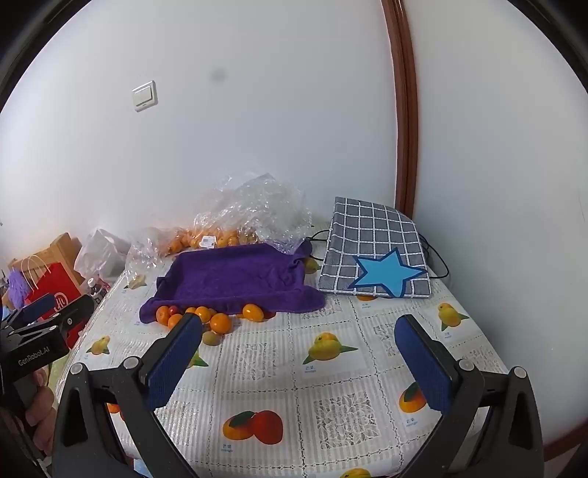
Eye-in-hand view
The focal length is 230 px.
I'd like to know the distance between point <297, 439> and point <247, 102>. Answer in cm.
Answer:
The distance is about 76.5 cm.
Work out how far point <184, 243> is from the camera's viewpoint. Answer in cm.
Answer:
Around 68.1 cm.
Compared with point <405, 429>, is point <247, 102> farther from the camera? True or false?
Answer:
true
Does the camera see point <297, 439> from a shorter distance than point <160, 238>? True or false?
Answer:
true
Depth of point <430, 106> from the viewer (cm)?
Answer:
Approximately 45.5 cm.
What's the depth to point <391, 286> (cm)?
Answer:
Maybe 42.1 cm.
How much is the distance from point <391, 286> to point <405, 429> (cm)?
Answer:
I get 27.7 cm.
